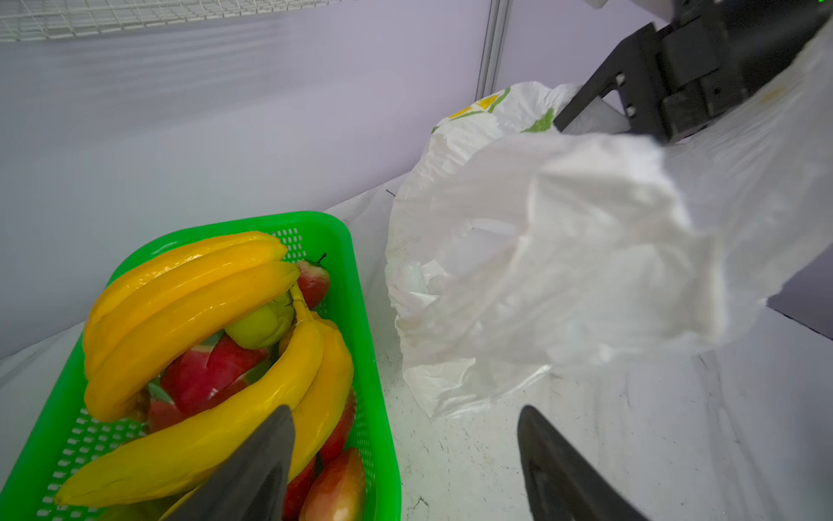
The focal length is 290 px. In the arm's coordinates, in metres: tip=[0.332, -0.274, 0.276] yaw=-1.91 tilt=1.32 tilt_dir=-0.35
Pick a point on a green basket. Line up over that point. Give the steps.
Green basket: pixel (67, 438)
Going straight down, the gripper lands: below the image
Error right in the image ≈ -0.270 m
Error up in the image ≈ 0.052 m
Image right, in the arm's axes = (cos(yaw), sin(yaw)) = (cos(-1.91), sin(-1.91)) = (-0.333, -0.943)
Image up, in the arm's axes = (-sin(yaw), cos(yaw)) = (0.943, -0.333)
Move = error right · image right + error up · image up = -0.270 · (-0.333, -0.943) + 0.052 · (0.943, -0.333) = (0.139, 0.237) m
Target = tip + move = (0.332, -0.274) + (0.139, 0.237) = (0.471, -0.037) m
Length of the move = √(0.139² + 0.237²) = 0.275 m
Lined up already (within 0.02 m)? 0.275 ≥ 0.02, so no
